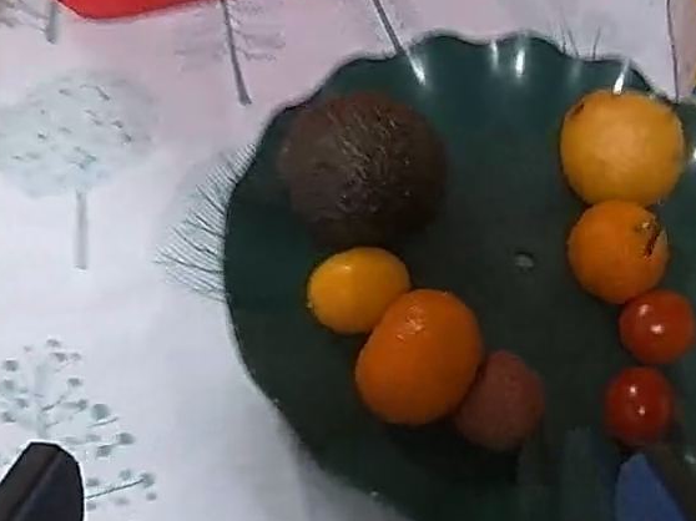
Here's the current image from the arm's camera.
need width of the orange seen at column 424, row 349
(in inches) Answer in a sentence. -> To grasp the orange seen at column 424, row 349, the gripper must open about 1.4 in.
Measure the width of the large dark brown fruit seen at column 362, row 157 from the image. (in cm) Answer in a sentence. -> The real-world width of the large dark brown fruit seen at column 362, row 157 is close to 6.2 cm.
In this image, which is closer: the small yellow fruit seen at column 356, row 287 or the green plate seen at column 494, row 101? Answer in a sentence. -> In the comparison between the small yellow fruit seen at column 356, row 287 and the green plate seen at column 494, row 101, the closer to the camera is the small yellow fruit.
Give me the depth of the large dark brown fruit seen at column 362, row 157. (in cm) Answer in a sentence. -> The large dark brown fruit seen at column 362, row 157 is at a depth of 27.5 cm.
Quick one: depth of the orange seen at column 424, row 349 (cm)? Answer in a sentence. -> The estimated depth of the orange seen at column 424, row 349 from the camera is 24.5 cm.
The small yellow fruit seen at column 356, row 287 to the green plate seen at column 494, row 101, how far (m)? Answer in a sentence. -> distance from the small yellow fruit seen at column 356, row 287 to the green plate seen at column 494, row 101 is roughly 0.133 m
